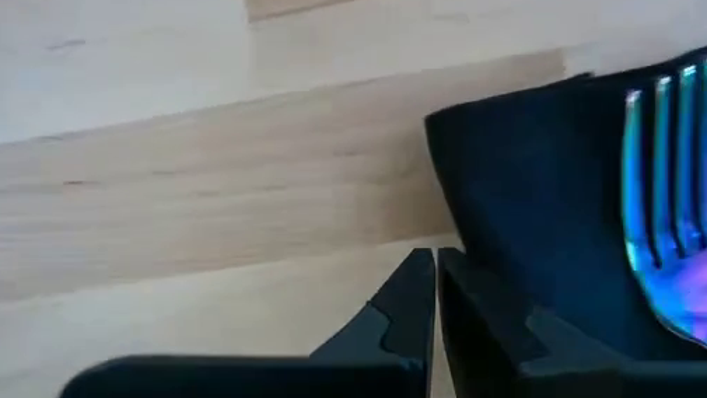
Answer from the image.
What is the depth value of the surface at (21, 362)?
The surface at (21, 362) is at a depth of 0.127 m.
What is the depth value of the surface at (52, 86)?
The surface at (52, 86) is at a depth of 0.125 m.
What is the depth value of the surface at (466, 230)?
The surface at (466, 230) is at a depth of 0.106 m.
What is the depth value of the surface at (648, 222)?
The surface at (648, 222) is at a depth of 0.105 m.
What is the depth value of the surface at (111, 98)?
The surface at (111, 98) is at a depth of 0.124 m.
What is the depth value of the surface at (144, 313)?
The surface at (144, 313) is at a depth of 0.125 m.
